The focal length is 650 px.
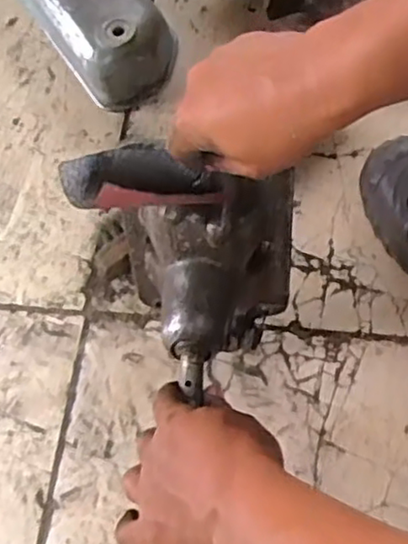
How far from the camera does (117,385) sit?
0.626 metres

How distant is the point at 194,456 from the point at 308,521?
108mm

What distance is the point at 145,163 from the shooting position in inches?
17.59

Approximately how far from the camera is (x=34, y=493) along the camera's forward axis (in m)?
0.606

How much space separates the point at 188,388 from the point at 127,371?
6.77 inches

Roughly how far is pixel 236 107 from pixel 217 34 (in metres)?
0.398

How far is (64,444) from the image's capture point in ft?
2.028

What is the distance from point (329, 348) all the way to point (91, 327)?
0.729 ft

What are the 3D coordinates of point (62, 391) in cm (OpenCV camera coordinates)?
(-12.4, 10.4, 62.8)

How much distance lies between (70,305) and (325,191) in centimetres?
26.9

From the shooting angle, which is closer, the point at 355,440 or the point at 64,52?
the point at 355,440

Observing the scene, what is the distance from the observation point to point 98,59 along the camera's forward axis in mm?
639

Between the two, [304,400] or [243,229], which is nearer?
[243,229]

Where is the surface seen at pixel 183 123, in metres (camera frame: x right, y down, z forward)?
(-0.012, -0.085, 0.368)

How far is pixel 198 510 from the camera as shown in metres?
0.376

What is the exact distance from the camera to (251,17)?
69.9cm

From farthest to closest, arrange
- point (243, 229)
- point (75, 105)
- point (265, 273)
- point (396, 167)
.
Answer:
1. point (75, 105)
2. point (396, 167)
3. point (265, 273)
4. point (243, 229)

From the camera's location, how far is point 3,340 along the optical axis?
65.3 centimetres

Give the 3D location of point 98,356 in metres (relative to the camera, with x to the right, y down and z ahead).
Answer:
(-0.095, 0.075, 0.634)

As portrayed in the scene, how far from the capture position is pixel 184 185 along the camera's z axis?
45.8 centimetres

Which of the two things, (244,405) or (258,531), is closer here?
(258,531)

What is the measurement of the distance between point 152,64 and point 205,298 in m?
0.284

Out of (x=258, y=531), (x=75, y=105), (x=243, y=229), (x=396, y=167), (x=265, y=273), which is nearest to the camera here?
(x=258, y=531)
